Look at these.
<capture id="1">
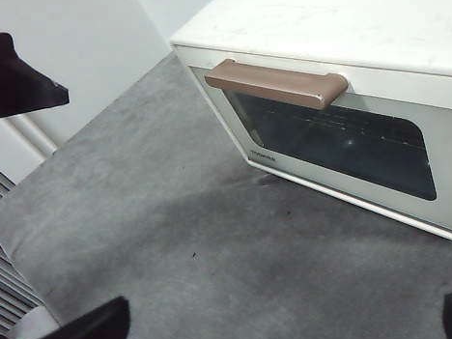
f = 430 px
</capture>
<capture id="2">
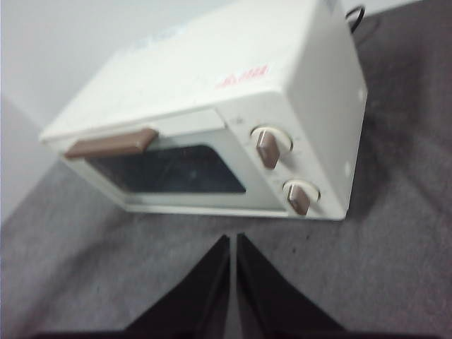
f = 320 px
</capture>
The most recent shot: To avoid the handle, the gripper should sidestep right.
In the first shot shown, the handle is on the right.
